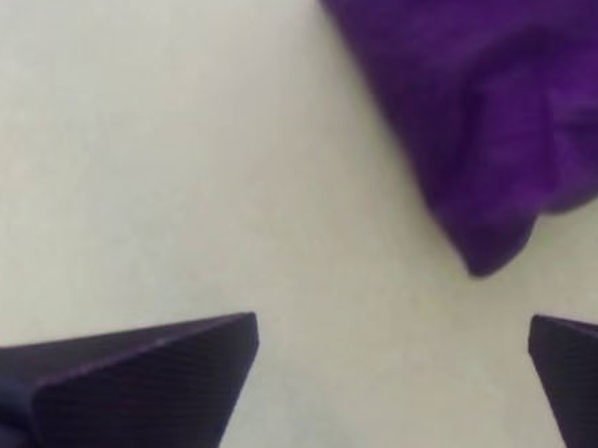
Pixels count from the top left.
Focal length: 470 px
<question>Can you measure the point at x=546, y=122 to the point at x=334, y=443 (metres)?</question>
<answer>Somewhere around 0.227 m.</answer>
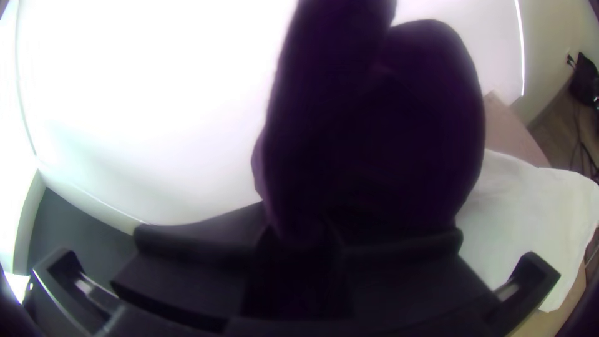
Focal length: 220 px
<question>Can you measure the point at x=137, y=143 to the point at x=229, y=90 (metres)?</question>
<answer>Somewhere around 0.376 m.</answer>
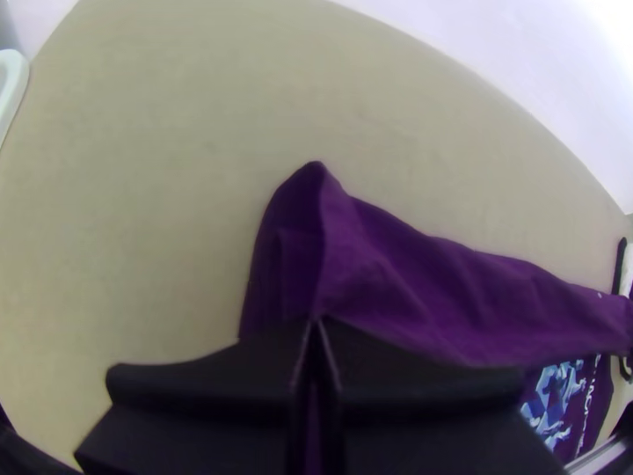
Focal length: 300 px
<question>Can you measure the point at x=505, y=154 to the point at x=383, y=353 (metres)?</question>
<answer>Somewhere around 0.307 m.</answer>
